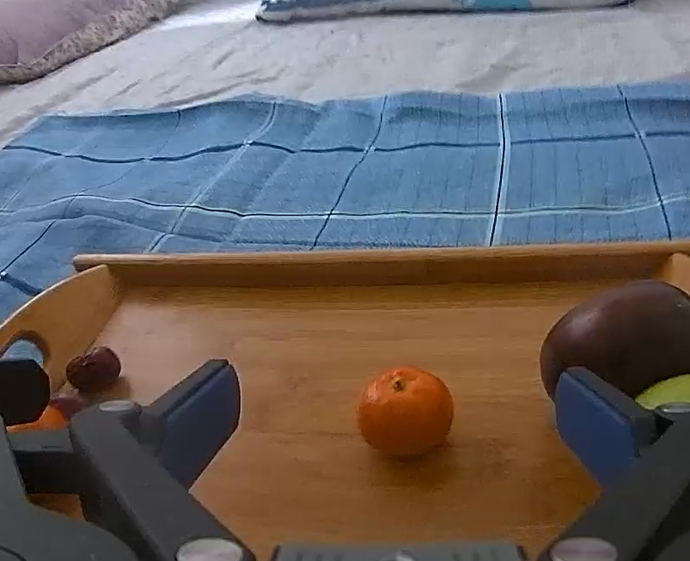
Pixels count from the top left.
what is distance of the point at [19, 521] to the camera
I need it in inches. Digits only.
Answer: 2.4
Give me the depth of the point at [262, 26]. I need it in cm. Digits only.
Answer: 112.7
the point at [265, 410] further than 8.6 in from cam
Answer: Yes.
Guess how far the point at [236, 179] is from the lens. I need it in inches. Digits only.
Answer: 19.2
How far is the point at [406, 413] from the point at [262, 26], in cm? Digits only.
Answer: 104.9
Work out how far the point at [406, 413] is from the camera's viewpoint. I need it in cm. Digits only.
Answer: 23.5
